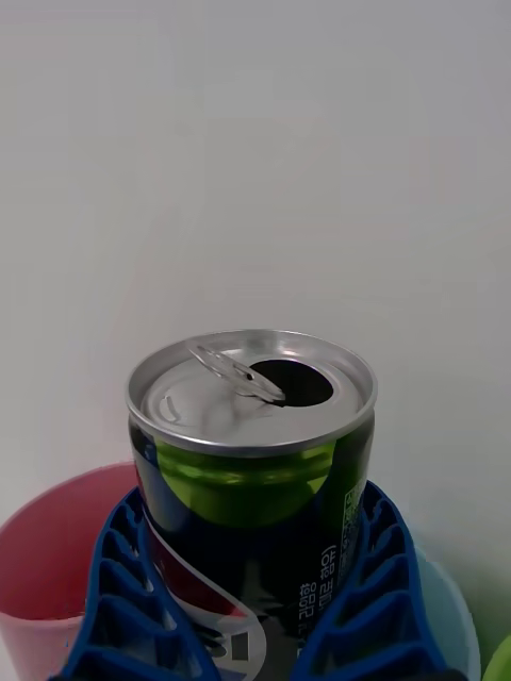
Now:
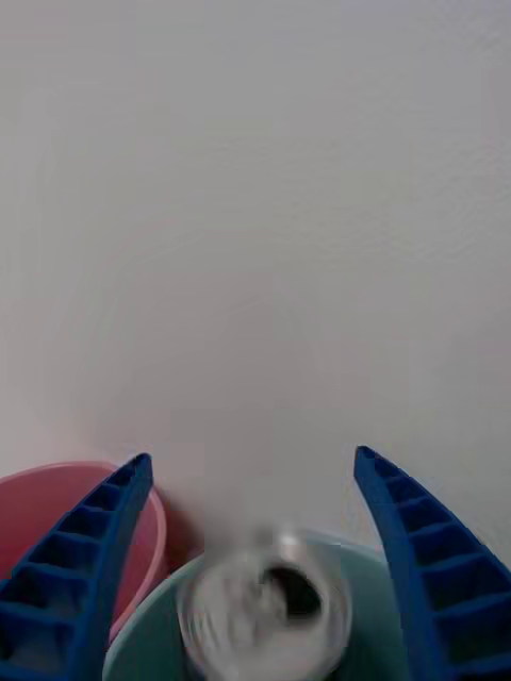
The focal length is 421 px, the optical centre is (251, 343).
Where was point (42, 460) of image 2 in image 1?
[108, 462]
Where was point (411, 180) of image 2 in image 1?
[375, 236]
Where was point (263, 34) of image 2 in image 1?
[272, 147]
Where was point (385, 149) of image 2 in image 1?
[356, 217]
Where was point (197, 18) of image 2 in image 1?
[229, 138]
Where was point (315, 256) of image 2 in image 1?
[315, 290]
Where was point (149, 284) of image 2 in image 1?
[197, 314]
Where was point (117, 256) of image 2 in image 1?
[174, 295]
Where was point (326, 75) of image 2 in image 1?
[314, 171]
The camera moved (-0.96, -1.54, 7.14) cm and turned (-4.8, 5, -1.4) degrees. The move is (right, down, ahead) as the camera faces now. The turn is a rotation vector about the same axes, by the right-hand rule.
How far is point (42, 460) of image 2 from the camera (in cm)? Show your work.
In image 1: (108, 462)
Lens distortion: small
Corrected for the turn = (108, 462) rotated by (4.8, -5, 1.4) degrees = (66, 424)
Parallax in y = 424 − 460 = -36 px
Pixels from centre = 424 − 343 = 81 px
Depth = (focal length × move down − pixels from centre × move ahead) / parallax = (421 × (-1.54) − 81 × 7.14) / (-36) = (-648.34 − 578.34) / (-36) = -1226.68 / (-36) = 34.1 cm
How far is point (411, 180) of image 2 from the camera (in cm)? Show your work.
In image 1: (375, 236)
Lens distortion: small
Corrected for the turn = (375, 236) rotated by (4.8, -5, 1.4) degrees = (341, 203)
Parallax in x = 341 − 411 = -70 px
Pixels from centre = 341 − 251 = 90 px
Depth = (focal length × move right − pixels from centre × move ahead) / parallax = (421 × (-0.96) − 90 × 7.14) / (-70) = (-404.16 − 642.6) / (-70) = -1046.76 / (-70) = 15.0 cm
